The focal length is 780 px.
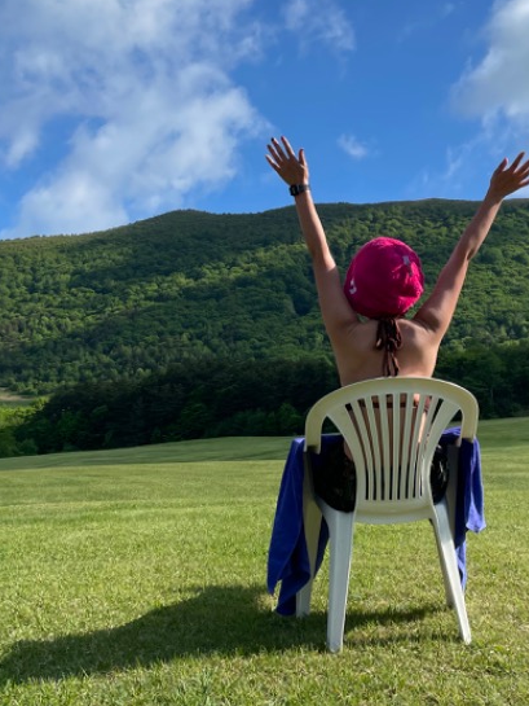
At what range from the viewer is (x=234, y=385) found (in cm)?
5894

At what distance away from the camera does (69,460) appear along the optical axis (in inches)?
1386

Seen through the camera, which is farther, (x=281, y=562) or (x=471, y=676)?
(x=281, y=562)

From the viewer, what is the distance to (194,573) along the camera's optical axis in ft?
20.6

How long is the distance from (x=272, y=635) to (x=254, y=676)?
27.8 inches

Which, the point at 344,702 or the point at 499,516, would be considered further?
the point at 499,516

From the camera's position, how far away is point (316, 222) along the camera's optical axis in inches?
174

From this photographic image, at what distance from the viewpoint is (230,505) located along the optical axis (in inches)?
501

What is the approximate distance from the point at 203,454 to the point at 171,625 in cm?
2895

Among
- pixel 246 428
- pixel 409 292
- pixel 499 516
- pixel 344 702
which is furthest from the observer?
pixel 246 428

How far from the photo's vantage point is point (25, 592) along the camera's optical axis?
5.66 metres

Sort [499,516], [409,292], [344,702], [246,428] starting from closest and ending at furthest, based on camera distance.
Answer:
[344,702] < [409,292] < [499,516] < [246,428]

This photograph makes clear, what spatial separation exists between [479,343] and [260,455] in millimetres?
45651

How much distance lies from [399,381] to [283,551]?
4.13 ft

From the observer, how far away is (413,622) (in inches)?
175

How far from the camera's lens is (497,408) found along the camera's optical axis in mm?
53996

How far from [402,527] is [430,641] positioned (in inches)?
166

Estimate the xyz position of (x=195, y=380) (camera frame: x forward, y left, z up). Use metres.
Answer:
(60.64, 5.01, -1.90)

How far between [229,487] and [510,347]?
152 feet

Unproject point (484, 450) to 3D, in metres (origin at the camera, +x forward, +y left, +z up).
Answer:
(26.02, -7.35, -3.21)

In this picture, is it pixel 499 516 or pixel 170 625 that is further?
pixel 499 516

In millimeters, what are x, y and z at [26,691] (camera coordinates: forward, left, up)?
(3601, 969, -1381)

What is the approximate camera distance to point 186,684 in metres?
3.58
